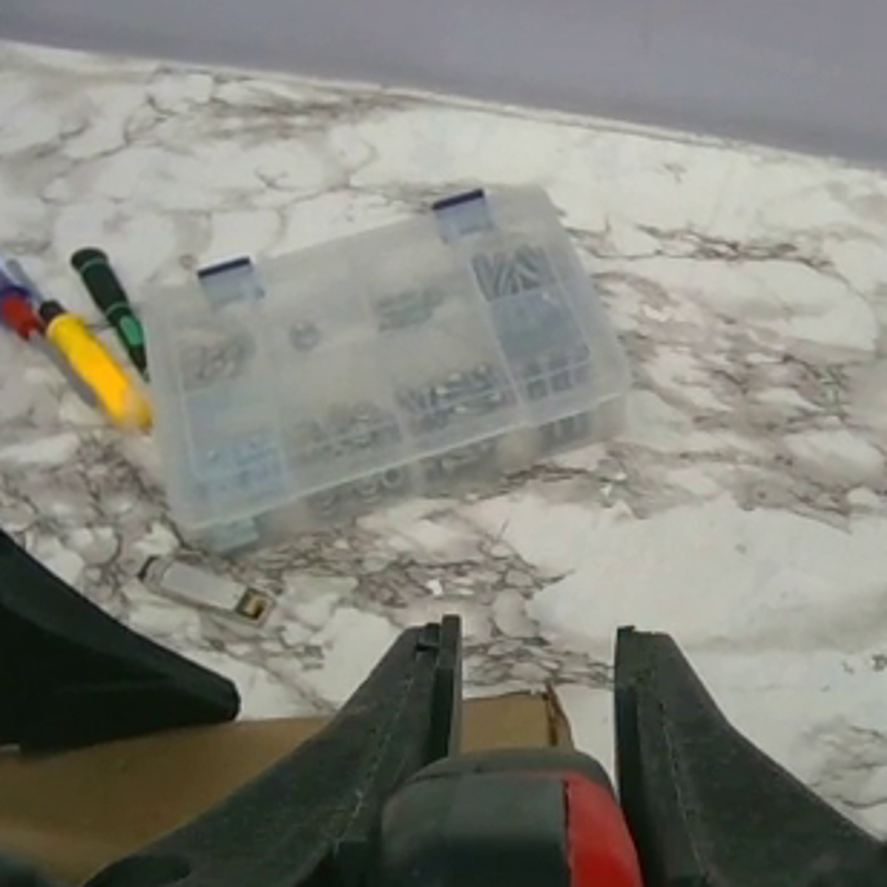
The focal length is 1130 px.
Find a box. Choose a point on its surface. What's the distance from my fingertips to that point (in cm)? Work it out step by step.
Where the fingertips would meet: pixel (553, 664), depth ≈ 14.9 cm
Box: pixel (432, 351), depth ≈ 49.9 cm
Forward = object depth - fingertip depth = 49.9 - 14.9 = 35.0 cm
Right of the fingertips ≈ -6.7 cm
Down from the fingertips ≈ -9.2 cm
Distance = sqrt(forward^2 + right^2 + down^2) = sqrt(35.0^2 + (-6.7)^2 + (-9.2)^2) = 36.8 cm
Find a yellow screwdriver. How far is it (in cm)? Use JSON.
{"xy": [119, 394], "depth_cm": 53.1}
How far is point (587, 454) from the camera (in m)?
0.512
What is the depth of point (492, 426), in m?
0.477
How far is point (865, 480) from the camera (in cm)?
49.2
